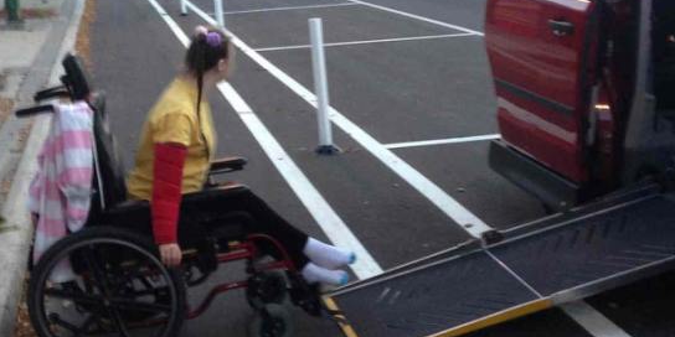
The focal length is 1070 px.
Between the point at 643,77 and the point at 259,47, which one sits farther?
the point at 259,47

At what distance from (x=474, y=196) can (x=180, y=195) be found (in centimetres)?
307

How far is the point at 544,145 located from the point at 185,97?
2.21 metres

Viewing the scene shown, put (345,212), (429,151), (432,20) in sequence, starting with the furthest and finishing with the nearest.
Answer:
(432,20) > (429,151) > (345,212)

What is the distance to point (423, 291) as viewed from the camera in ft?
16.4

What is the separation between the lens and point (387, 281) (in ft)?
17.0

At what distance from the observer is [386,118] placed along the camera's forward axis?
32.3ft

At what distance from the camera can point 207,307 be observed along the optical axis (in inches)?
197

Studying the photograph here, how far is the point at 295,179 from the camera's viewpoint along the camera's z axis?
778cm

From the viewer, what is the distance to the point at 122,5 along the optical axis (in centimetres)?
2479

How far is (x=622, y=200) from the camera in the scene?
5.31 m

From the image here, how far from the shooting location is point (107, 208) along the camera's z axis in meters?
4.59

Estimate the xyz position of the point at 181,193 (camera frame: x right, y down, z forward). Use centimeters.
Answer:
(-66, 11, 455)

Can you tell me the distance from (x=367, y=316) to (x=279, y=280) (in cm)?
46

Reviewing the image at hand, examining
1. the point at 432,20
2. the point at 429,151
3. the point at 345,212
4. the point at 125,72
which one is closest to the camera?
the point at 345,212

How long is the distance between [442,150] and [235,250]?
3.89m

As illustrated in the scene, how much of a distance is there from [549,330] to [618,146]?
3.64 feet

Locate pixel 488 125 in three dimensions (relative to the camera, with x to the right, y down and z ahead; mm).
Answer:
(1319, -375, 9305)

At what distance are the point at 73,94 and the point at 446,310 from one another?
191cm

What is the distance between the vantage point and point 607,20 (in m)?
5.28

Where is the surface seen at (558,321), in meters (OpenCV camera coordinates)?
(1.03, 0.71, 4.92)

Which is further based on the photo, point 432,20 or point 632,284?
point 432,20

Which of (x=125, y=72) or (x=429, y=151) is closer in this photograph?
(x=429, y=151)
